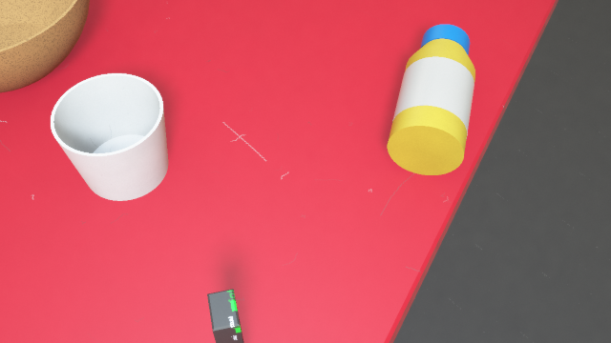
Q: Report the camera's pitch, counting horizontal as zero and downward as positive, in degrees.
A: 53
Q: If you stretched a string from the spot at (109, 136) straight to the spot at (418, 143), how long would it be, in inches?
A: 7.2
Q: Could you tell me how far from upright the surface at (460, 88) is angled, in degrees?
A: 54
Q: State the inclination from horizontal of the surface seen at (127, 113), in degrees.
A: 84
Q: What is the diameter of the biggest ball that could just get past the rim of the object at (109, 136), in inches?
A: 2.2
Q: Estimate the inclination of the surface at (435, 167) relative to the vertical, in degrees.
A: 0
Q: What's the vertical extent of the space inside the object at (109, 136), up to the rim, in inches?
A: 1.8
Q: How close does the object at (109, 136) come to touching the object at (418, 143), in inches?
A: 4.8
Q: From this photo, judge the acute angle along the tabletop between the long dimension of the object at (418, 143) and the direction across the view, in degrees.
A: 75
